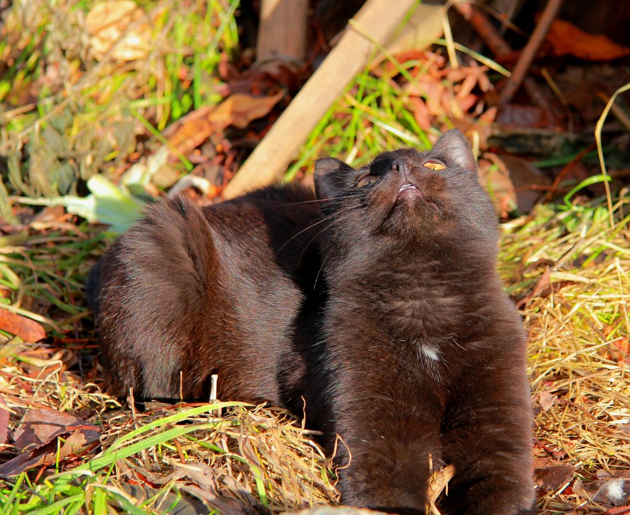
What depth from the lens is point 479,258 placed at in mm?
2477

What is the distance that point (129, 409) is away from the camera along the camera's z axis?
9.52 feet

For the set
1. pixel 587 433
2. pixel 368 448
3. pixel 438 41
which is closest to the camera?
pixel 368 448

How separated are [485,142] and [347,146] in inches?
39.6

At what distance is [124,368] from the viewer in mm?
2924

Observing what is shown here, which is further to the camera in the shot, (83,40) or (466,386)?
(83,40)

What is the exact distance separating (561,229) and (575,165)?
748 millimetres

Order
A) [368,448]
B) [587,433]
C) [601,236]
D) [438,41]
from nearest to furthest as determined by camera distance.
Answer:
[368,448], [587,433], [601,236], [438,41]

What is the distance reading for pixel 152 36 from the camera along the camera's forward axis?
17.3 feet

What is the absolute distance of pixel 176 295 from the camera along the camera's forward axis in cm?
291

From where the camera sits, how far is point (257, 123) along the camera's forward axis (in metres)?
5.02

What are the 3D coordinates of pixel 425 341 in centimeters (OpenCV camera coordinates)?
(40, 31, 238)

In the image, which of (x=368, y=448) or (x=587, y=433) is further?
(x=587, y=433)

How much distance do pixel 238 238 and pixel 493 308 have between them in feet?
3.98

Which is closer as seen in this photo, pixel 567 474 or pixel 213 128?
pixel 567 474

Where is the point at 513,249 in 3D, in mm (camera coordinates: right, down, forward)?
(1220, -51, 4016)

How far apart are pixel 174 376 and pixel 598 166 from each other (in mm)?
3379

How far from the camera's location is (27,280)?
3748mm

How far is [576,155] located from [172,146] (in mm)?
2888

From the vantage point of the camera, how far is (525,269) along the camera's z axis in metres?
3.73

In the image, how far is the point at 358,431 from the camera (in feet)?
7.23

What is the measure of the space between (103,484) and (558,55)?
4.53 metres

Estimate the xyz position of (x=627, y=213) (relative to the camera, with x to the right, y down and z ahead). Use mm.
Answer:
(1926, -270, 4031)
